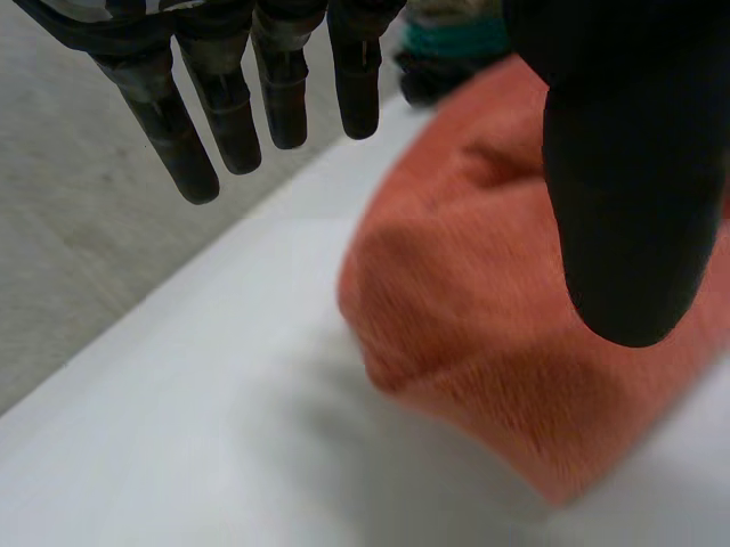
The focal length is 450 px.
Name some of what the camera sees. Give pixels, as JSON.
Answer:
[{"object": "towel", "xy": [491, 309]}]

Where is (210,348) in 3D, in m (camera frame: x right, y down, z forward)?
(-0.122, 0.055, 0.349)

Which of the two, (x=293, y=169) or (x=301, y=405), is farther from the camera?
(x=293, y=169)

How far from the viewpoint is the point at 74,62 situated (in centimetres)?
55.3

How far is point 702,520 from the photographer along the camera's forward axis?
13.3 cm

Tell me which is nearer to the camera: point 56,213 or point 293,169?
point 56,213

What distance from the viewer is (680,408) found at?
16.1 cm

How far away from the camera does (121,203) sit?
592mm

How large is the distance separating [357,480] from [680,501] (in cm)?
11.1

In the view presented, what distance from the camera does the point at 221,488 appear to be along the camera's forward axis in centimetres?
21.4

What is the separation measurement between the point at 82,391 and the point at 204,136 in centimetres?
39.4

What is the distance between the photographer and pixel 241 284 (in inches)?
16.98

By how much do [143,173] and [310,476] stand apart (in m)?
0.550

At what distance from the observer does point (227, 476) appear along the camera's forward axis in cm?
21.9

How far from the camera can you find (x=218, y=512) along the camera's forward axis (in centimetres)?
20.3

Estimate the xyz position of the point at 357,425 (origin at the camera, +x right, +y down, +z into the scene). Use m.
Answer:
(-0.004, 0.068, 0.206)

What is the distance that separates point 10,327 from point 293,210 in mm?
358
